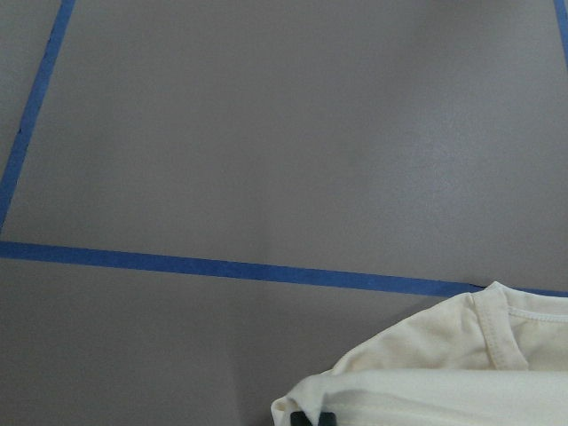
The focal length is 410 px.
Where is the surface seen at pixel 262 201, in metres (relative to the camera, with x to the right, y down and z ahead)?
(-0.015, -0.009, 0.270)

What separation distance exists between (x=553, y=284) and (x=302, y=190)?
0.173 meters

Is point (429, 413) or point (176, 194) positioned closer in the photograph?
point (429, 413)

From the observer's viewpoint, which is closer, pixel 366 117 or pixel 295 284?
pixel 295 284

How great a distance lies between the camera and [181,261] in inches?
9.95

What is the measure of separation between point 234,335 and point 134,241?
3.32 inches

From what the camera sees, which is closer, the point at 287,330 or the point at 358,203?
the point at 287,330

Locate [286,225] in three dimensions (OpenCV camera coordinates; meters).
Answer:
(0.001, 0.007, 0.265)

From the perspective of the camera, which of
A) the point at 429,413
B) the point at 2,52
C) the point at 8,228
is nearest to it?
the point at 429,413

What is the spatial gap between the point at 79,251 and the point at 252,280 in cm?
10.6

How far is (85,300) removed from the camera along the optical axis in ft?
0.791

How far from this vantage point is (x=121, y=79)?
0.294 meters

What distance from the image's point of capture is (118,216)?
259mm

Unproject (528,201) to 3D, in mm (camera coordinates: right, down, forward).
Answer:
(168, -10, 284)

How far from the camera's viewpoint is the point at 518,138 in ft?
0.987

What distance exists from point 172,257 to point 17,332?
9.4 centimetres

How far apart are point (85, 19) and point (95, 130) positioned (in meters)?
0.097

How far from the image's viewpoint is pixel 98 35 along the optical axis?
1.002 ft

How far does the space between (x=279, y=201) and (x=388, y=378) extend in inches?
4.88

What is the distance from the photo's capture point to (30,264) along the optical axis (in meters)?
0.246

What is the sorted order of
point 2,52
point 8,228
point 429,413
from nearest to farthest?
point 429,413
point 8,228
point 2,52

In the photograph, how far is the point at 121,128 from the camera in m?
0.281

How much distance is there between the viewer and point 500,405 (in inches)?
8.86
